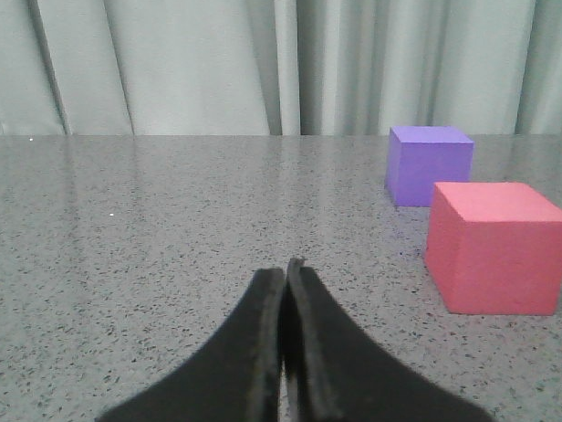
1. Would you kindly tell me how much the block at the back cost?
I'm sorry, but the photo can't show what the block cost.
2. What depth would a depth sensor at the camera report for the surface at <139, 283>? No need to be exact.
The surface at <139, 283> sits 291 mm from the camera.
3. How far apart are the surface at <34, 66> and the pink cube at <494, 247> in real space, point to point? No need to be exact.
The Euclidean distance from the surface at <34, 66> to the pink cube at <494, 247> measures 611 mm.
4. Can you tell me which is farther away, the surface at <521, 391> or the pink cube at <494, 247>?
Between the surface at <521, 391> and the pink cube at <494, 247>, the object deeper in the scene is the pink cube at <494, 247>.
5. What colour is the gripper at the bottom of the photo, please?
Black
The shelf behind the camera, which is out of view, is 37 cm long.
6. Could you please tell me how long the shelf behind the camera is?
37 cm
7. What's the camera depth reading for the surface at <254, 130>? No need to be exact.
The camera is separated from the surface at <254, 130> by 637 mm.
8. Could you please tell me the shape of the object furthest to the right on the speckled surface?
A cube
